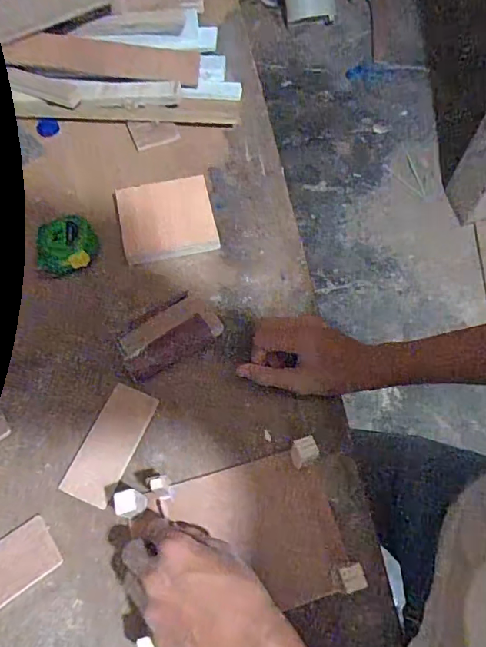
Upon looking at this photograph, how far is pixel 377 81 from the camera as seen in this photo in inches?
85.37

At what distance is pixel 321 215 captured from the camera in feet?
5.812

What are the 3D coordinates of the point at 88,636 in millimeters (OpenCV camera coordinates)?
(-133, 271, 399)

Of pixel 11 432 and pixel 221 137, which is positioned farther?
pixel 221 137

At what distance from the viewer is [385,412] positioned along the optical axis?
459 mm

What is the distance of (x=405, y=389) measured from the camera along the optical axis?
453 millimetres

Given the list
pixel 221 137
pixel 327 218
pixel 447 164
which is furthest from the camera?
pixel 327 218

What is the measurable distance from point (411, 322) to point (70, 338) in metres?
1.250

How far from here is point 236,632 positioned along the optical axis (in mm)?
297

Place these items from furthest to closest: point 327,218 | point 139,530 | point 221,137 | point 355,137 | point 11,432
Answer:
point 355,137, point 327,218, point 221,137, point 11,432, point 139,530

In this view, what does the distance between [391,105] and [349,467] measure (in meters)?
2.195

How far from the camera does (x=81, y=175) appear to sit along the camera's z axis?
0.663m

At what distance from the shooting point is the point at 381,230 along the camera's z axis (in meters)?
1.732

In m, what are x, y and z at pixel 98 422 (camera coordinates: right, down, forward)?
(-0.152, 0.104, 0.487)

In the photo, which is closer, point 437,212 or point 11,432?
point 11,432

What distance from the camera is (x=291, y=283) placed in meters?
0.560

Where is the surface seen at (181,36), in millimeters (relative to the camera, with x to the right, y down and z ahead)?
(-99, -463, 745)

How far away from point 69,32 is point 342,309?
1.123 meters

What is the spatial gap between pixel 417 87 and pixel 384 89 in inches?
5.89

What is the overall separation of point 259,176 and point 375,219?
1.221m

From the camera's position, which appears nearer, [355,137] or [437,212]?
[437,212]

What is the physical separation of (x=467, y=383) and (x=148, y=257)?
38.4 centimetres

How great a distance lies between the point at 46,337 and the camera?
533 mm
